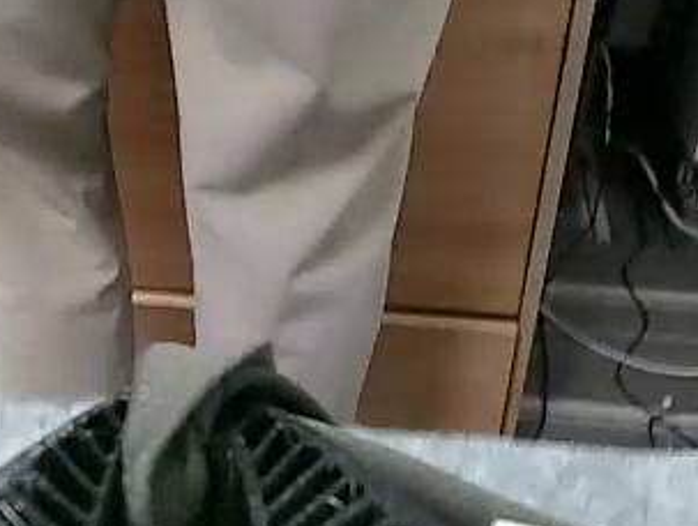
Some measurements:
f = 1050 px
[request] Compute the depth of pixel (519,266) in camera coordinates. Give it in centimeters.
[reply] 86.8 cm
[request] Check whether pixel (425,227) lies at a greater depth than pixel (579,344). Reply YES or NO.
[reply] NO
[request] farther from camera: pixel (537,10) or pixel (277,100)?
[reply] Pixel (537,10)
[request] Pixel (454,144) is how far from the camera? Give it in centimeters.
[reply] 80.5 cm
